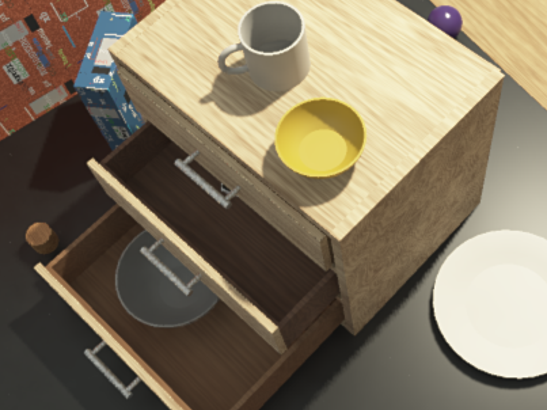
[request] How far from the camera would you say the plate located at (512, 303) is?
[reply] Around 1.32 m
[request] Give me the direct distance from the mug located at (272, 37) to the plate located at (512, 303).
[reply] Around 0.58 m
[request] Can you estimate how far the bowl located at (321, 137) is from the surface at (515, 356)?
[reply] Around 0.50 m
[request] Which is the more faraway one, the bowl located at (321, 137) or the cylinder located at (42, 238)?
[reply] The cylinder
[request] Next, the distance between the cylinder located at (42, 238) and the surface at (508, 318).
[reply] Around 0.79 m
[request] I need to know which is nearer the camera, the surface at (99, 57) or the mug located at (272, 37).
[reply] The mug located at (272, 37)
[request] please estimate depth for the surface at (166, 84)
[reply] Around 1.15 m
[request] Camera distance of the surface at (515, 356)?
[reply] Around 1.28 m
